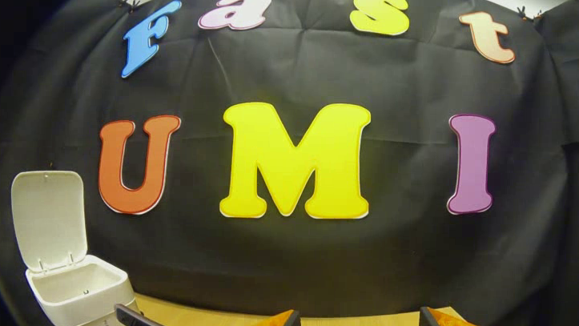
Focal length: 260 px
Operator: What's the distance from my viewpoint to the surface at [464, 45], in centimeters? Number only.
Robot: 64.7
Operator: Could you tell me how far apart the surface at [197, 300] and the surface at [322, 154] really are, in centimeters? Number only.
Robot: 62.2
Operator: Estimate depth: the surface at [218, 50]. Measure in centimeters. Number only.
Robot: 74.4
